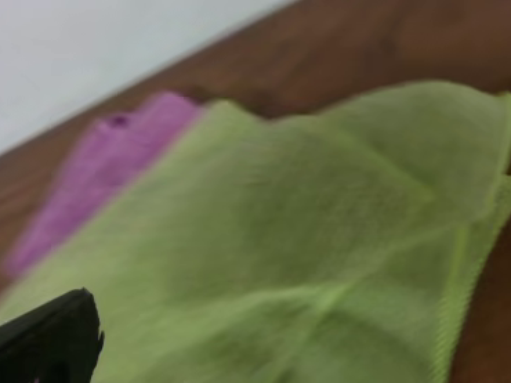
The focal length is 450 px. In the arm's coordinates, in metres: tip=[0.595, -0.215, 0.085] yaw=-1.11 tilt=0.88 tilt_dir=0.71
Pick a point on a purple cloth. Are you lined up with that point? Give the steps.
Purple cloth: at (127, 140)
Where the gripper would land, going straight down: (369, 345)
Gap right in the image ≈ -0.115 m
Gap up in the image ≈ 0.094 m
Image right, in the arm's axes = (cos(yaw), sin(yaw)) = (cos(-1.11), sin(-1.11)) = (0.445, -0.896)
Image up, in the arm's axes = (-sin(yaw), cos(yaw)) = (0.896, 0.445)
Move = gap right × image right + gap up × image up = -0.115 × (0.445, -0.896) + 0.094 × (0.896, 0.445) = (0.033, 0.145) m
Goal = tip + move = (0.595, -0.215) + (0.033, 0.145) = (0.628, -0.070) m
Length of the move = √(0.033² + 0.145²) = 0.149 m
Lined up (within 0.02 m)? 0.149 ≥ 0.02, so no
